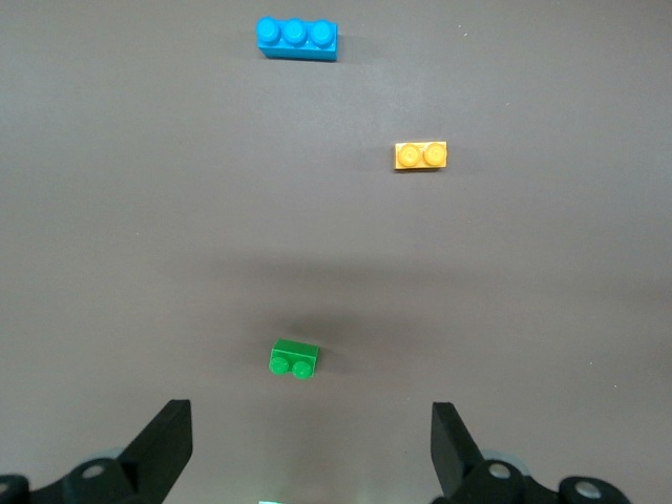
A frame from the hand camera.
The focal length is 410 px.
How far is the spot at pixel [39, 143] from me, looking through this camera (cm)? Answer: 55.1 centimeters.
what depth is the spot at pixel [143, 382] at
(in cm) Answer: 62.0 centimeters.
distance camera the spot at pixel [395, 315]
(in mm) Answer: 581 millimeters.
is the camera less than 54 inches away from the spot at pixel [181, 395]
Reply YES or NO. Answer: YES.
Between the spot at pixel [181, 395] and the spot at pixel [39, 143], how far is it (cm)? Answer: 41.0 centimeters.
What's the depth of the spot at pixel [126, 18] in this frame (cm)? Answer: 51.4 centimeters.
